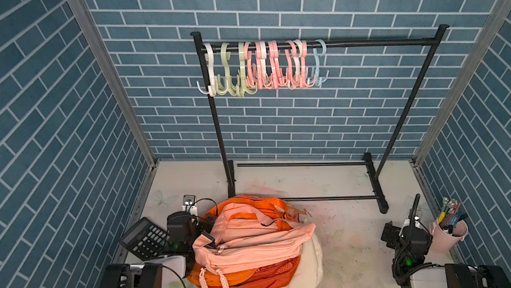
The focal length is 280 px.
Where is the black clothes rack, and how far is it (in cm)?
(229, 165), 122.1 cm
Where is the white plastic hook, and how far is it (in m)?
(211, 91), 0.724 m
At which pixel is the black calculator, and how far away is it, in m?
(147, 240), 0.956 m
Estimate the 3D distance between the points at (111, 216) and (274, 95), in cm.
71.5
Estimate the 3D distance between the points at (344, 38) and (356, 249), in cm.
69.0
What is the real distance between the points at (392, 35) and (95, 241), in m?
1.127
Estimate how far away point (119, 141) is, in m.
1.019
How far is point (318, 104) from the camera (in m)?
1.061
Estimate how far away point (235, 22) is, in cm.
83.5
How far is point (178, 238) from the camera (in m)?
0.723
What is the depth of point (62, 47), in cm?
75.0
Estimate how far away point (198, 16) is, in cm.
82.5
